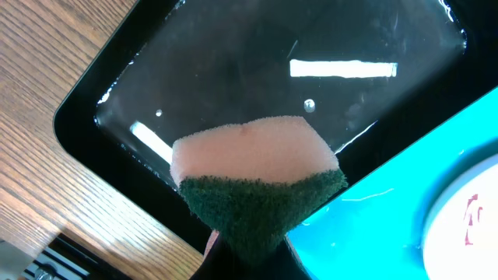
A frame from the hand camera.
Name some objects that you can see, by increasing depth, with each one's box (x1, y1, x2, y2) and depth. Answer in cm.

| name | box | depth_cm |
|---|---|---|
| black tray | [54, 0, 498, 252] | 17.0 |
| white round container | [423, 155, 498, 280] | 23.9 |
| blue tray | [289, 89, 498, 280] | 24.8 |

